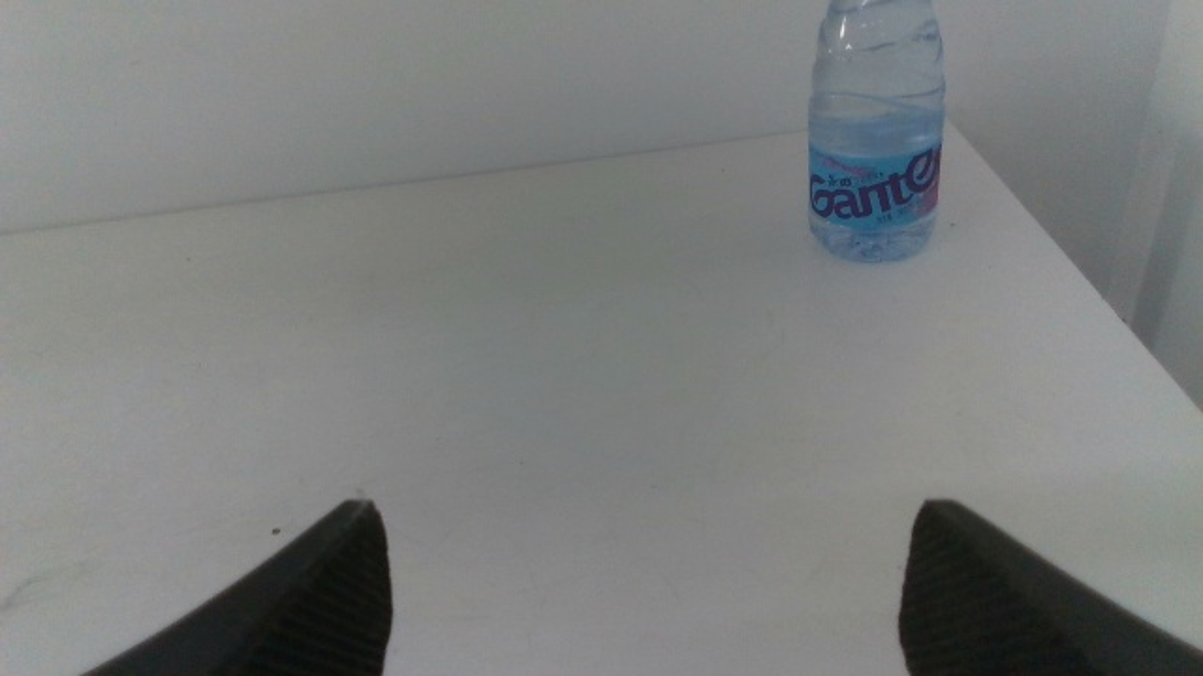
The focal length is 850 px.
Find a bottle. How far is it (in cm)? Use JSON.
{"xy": [878, 64], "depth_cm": 40.2}
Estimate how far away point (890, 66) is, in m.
0.40
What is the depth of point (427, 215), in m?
0.58
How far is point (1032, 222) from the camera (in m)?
0.46
